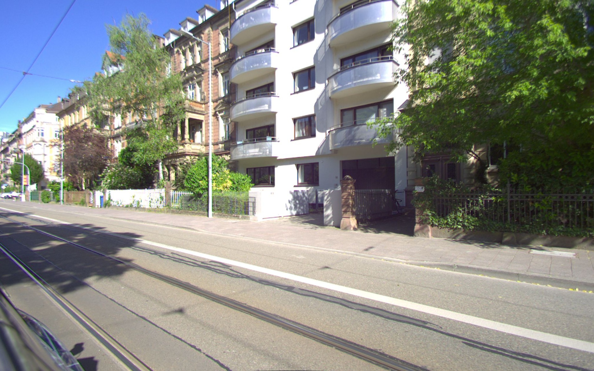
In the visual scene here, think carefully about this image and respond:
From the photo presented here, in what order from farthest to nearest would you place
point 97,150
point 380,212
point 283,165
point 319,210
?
point 97,150 > point 283,165 > point 319,210 > point 380,212

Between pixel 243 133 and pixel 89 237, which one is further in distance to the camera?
pixel 243 133

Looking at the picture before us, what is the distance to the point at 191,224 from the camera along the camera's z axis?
1328 cm

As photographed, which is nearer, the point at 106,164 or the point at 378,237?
the point at 378,237

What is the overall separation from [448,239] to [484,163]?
6464 mm

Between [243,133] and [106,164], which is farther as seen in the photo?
[106,164]

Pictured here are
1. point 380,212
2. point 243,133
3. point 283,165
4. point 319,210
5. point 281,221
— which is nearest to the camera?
point 380,212

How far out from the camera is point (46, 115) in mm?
71268

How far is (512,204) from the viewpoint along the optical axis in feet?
25.0

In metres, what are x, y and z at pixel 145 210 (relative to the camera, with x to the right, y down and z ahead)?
(-9.90, 1.67, 20.82)

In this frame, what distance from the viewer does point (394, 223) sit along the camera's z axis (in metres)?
12.0

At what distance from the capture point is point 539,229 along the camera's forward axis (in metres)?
7.23

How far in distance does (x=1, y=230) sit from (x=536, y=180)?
1840 centimetres

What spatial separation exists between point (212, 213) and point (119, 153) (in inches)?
908

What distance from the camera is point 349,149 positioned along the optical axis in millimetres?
17130

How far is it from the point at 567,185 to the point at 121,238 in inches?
476

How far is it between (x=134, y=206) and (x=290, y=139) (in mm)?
12151

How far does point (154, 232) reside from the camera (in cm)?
1144

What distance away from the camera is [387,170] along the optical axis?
15923 mm

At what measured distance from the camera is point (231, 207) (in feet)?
50.1

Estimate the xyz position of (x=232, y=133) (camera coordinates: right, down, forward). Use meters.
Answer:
(-4.66, -3.92, 24.20)

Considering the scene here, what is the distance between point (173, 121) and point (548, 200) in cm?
2244

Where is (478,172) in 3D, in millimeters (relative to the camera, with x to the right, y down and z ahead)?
(7905, -486, 13093)
